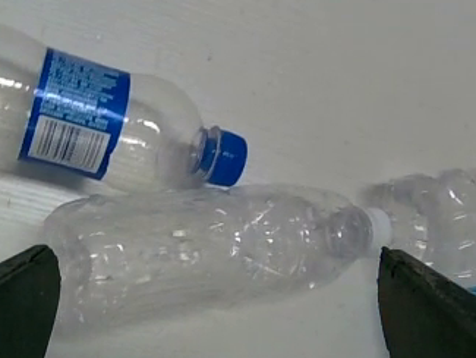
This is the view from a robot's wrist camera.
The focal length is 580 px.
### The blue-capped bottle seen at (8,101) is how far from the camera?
25.6 cm

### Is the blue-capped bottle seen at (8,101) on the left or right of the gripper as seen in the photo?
left

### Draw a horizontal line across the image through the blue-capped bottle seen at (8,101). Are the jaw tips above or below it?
below

